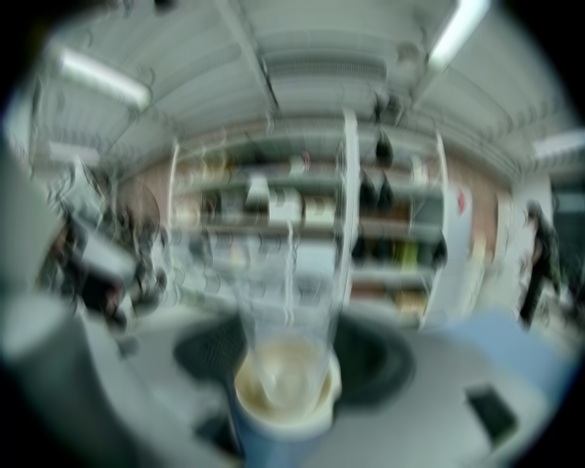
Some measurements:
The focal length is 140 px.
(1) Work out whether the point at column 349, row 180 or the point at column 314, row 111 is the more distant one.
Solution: The point at column 314, row 111
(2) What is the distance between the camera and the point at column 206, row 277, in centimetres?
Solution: 117.1 centimetres
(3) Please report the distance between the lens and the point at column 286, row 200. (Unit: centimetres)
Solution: 112.1 centimetres
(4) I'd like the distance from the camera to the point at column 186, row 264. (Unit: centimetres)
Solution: 127.4 centimetres
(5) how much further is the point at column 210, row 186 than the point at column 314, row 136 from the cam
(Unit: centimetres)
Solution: 20.8 centimetres
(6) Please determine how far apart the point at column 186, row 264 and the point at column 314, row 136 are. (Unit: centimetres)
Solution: 184.0 centimetres
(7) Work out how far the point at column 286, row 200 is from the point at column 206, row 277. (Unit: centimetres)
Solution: 103.9 centimetres
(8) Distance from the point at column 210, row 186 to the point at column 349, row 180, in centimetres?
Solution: 137.4 centimetres
